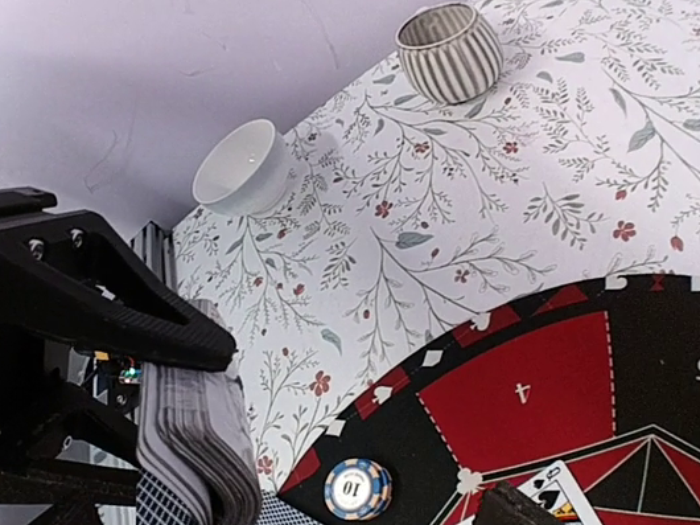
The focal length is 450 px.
If I draw an arrow from the gripper to the ribbed grey cup, does it point right or left? Answer: right
To extend this photo's scene beyond the gripper, continuing away from the ribbed grey cup, should I add canvas on the right or left edge? Answer: left
